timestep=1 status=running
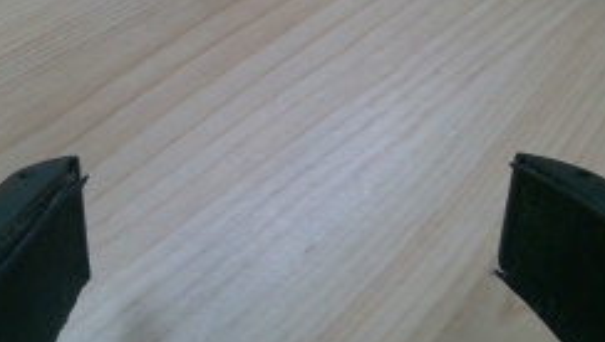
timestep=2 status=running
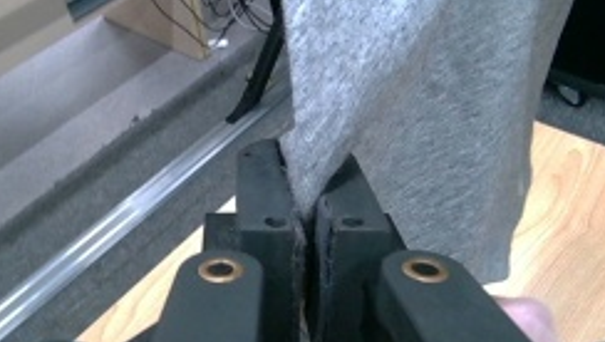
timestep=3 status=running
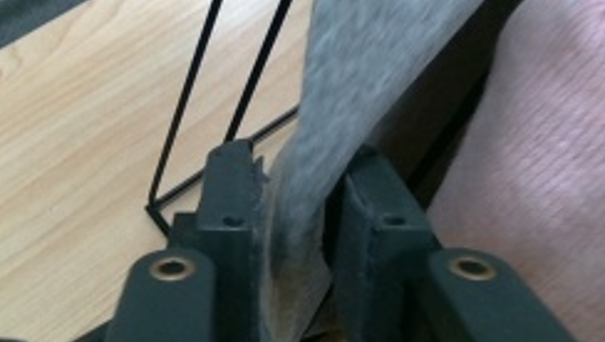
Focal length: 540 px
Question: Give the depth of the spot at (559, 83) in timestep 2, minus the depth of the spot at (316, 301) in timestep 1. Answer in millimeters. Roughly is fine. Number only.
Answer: 1351

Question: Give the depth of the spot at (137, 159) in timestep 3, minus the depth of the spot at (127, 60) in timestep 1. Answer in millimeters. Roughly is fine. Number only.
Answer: 93

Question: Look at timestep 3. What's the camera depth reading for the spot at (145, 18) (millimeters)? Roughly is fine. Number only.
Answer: 319

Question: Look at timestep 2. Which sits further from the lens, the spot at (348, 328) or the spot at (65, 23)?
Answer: spot at (65, 23)

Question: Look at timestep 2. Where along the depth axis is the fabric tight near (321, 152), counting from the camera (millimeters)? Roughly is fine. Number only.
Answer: 95

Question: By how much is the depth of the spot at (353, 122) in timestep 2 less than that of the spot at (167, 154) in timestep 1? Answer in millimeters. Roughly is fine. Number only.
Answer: 66

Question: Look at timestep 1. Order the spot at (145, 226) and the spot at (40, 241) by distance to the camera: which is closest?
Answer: spot at (40, 241)

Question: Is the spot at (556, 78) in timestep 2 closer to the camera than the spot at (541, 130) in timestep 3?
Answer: No.

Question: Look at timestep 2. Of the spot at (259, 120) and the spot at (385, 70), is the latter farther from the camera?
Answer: No.

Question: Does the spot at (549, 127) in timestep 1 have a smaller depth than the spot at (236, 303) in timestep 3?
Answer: No.

